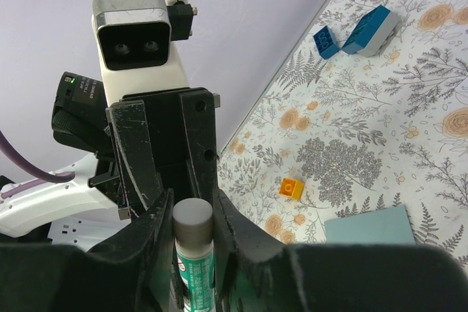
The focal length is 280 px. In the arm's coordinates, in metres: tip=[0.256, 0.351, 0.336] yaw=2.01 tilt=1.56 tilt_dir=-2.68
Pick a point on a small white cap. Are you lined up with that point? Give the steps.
Small white cap: at (193, 210)
Going straight down, the gripper lands at: (439, 287)
Offset right in the picture ≈ 0.008 m (as if seen from straight overhead; perspective puts the point's pixel left of the landing spot)
Offset up in the picture ≈ -0.016 m (as if seen from straight overhead; perspective puts the point's pixel above the landing spot)
Picture right, in the arm's axes = (cos(yaw), sin(yaw)) = (cos(2.01), sin(2.01)) = (-0.425, 0.905)
Picture up, in the arm's axes = (-sin(yaw), cos(yaw)) = (-0.905, -0.425)
Move = offset right * picture right + offset up * picture up = 0.008 * (-0.425, 0.905) + (-0.016) * (-0.905, -0.425) = (0.011, 0.014) m
New position = tip + move = (0.256, 0.351) + (0.011, 0.014) = (0.267, 0.365) m
Distance to move = sqrt(0.011^2 + 0.014^2) = 0.018 m
Lined up (within 0.02 m)? 0.018 < 0.02, so yes
